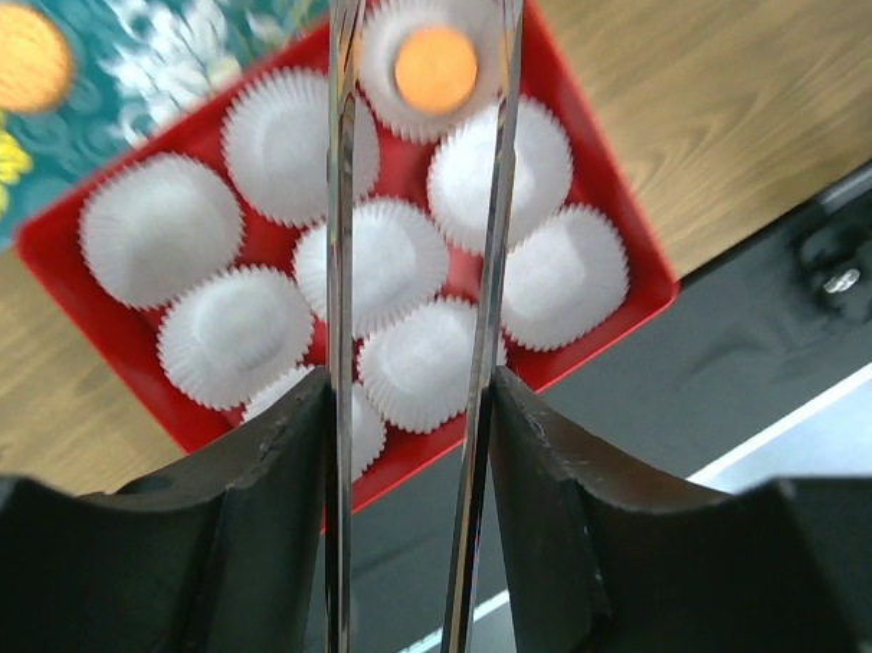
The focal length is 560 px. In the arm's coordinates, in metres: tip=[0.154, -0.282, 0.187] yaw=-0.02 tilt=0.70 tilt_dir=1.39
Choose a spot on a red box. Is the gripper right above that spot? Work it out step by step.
Red box: pixel (121, 332)
Spot straight below the gripper: (375, 290)
Gap right in the image ~ -0.127 m
Gap up in the image ~ -0.015 m
Image right, in the arm's axes = (cos(yaw), sin(yaw)) = (cos(-0.02), sin(-0.02)) = (1.000, -0.020)
Image up, in the arm's axes = (-sin(yaw), cos(yaw)) = (0.020, 1.000)
Move = gap right * image right + gap up * image up = -0.127 * (1.000, -0.020) + (-0.015) * (0.020, 1.000) = (-0.127, -0.012) m
Goal = tip + move = (0.154, -0.282) + (-0.127, -0.012) = (0.027, -0.294) m
Length of the move = sqrt((-0.127)**2 + (-0.012)**2) = 0.128 m
Lined up (within 0.02 m)? 0.128 >= 0.02, so no
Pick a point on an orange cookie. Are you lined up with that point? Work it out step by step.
Orange cookie: pixel (13, 52)
Spot straight below the gripper: (375, 290)
Gap right in the image ~ -0.167 m
Gap up in the image ~ 0.119 m
Image right, in the arm's axes = (cos(yaw), sin(yaw)) = (cos(-0.02), sin(-0.02)) = (1.000, -0.020)
Image up, in the arm's axes = (-sin(yaw), cos(yaw)) = (0.020, 1.000)
Move = gap right * image right + gap up * image up = -0.167 * (1.000, -0.020) + 0.119 * (0.020, 1.000) = (-0.165, 0.122) m
Goal = tip + move = (0.154, -0.282) + (-0.165, 0.122) = (-0.011, -0.160) m
Length of the move = sqrt((-0.165)**2 + 0.122**2) = 0.205 m
Lined up (within 0.02 m)? 0.205 >= 0.02, so no
